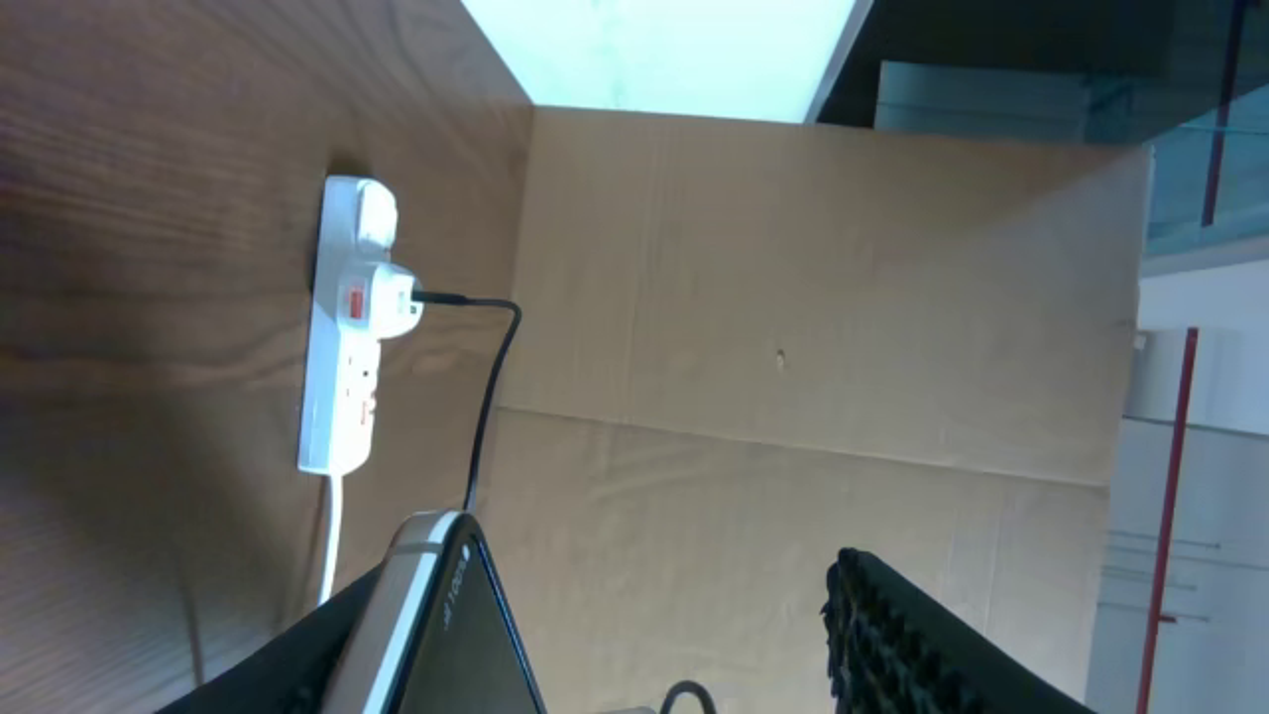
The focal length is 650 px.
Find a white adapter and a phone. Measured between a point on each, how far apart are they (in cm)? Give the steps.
White adapter: at (367, 310), depth ≈ 41.5 cm
Phone: at (433, 657), depth ≈ 7.5 cm
Gap in the image plane ≈ 16.5 cm
Depth gap = 41.5 − 7.5 = 34.0 cm
Distance = √(gap in the image plane² + depth gap²) = √(16.5² + 34.0²) = 37.8 cm
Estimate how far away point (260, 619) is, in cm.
42.3
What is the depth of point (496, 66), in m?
0.727
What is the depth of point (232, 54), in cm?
34.2
